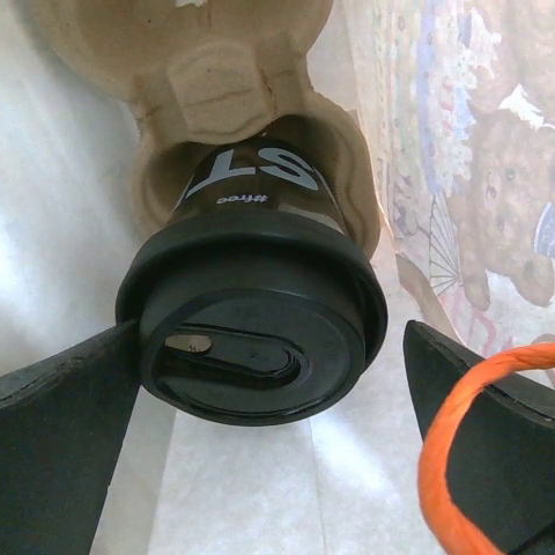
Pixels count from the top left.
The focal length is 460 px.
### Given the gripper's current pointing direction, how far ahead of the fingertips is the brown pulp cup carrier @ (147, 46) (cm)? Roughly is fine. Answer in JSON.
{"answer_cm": 11}

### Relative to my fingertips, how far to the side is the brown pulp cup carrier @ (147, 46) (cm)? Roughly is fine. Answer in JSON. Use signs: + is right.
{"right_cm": -5}

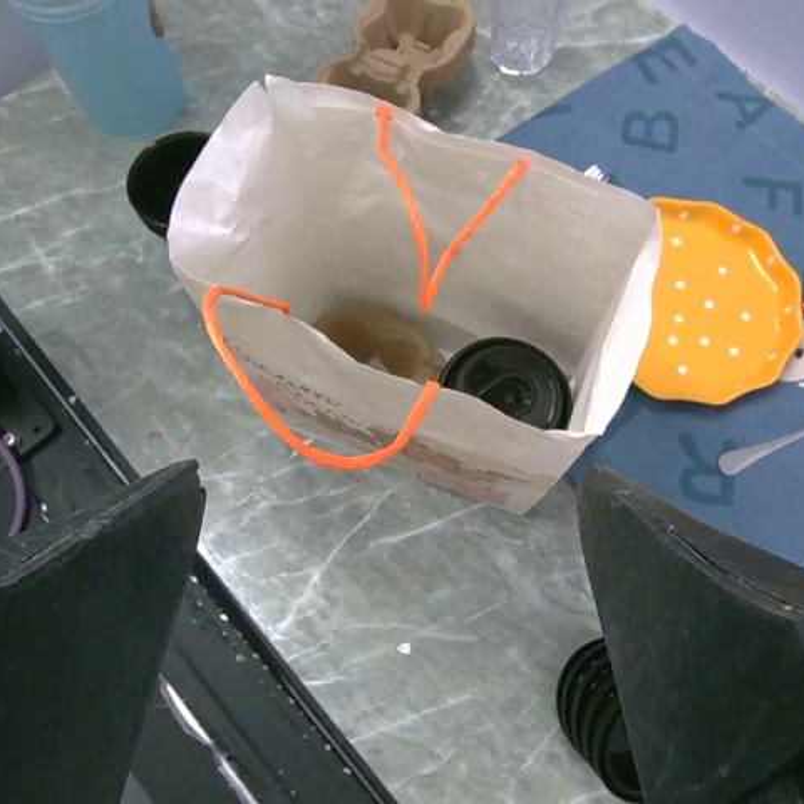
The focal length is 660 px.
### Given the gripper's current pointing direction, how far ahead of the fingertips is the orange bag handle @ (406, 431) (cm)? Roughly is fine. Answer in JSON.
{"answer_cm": 7}

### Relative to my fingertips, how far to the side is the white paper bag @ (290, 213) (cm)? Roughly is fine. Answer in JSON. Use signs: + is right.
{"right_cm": -7}

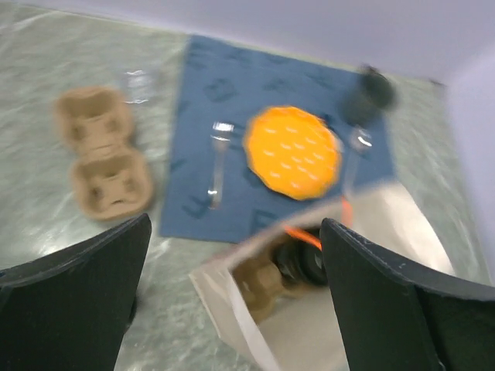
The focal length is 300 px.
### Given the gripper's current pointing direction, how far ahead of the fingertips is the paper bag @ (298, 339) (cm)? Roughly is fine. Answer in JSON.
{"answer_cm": 5}

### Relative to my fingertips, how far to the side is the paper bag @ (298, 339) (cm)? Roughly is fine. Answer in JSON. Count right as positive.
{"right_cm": 9}

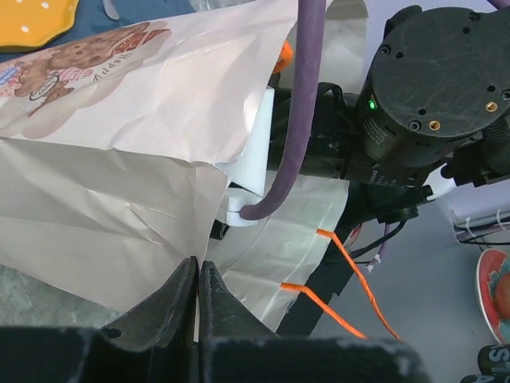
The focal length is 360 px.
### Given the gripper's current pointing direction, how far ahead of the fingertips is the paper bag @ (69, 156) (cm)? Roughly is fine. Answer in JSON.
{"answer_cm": 4}

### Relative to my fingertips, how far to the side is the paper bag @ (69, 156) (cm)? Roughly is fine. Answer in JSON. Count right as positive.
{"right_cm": -6}

